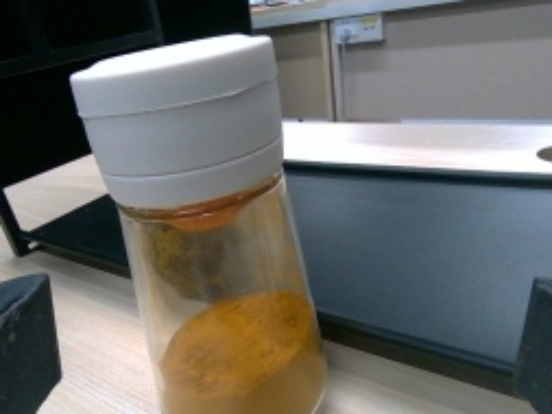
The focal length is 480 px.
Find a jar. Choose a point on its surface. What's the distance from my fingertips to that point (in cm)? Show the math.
Where the fingertips would meet: pixel (276, 284), depth ≈ 11.2 cm
Jar: pixel (177, 103), depth ≈ 11.0 cm
Ahead = object depth − fingertip depth = 11.0 − 11.2 = -0.2 cm
Right of the fingertips ≈ -2.3 cm
Down from the fingertips ≈ -4.2 cm
Distance = √(ahead² + right² + down²) = √((-0.2)² + (-2.3)² + (-4.2)²) = 4.8 cm
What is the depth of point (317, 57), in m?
1.824
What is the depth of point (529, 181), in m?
0.302
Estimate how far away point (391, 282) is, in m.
0.233
